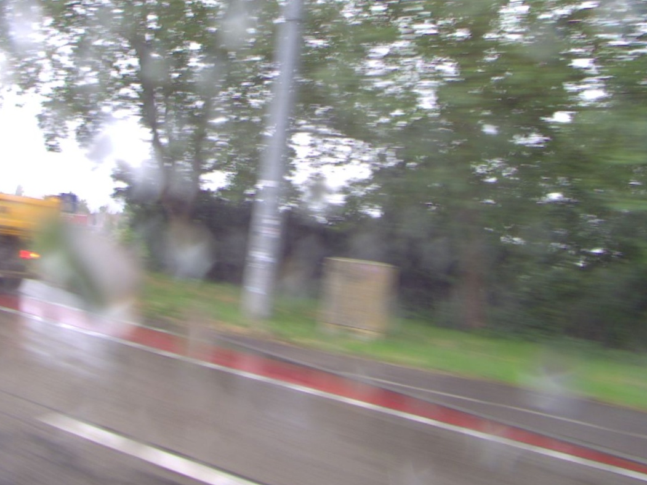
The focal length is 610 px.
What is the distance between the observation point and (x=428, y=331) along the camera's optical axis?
13678 millimetres

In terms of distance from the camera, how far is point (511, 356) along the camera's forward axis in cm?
1164

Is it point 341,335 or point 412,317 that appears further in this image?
point 412,317

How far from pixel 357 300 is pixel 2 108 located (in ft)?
64.1

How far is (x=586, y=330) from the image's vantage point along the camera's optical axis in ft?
59.3

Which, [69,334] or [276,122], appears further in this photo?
[276,122]

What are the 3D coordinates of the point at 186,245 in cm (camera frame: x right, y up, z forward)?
(-511, -9, 2216)

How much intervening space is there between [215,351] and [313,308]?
6.11m

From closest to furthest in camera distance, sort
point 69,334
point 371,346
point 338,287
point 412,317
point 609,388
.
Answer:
point 69,334, point 609,388, point 371,346, point 338,287, point 412,317

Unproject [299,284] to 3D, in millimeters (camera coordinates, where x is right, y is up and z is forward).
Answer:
(-763, -1233, 18610)

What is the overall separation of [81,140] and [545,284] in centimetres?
1571

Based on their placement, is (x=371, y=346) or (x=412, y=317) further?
(x=412, y=317)

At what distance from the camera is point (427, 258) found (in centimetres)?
1914

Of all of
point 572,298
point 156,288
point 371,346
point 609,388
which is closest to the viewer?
point 609,388

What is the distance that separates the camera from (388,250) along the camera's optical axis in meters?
19.0

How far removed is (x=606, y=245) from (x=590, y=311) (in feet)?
35.4

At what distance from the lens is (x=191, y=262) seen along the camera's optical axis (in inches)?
1020

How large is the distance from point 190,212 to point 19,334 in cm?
1468

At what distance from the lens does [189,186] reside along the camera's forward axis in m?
24.8

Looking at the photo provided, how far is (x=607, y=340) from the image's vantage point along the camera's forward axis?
1616 centimetres

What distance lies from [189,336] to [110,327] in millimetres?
2037

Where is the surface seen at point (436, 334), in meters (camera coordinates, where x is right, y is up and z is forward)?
(2.38, -1.91, 13.45)

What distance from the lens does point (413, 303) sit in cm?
1831
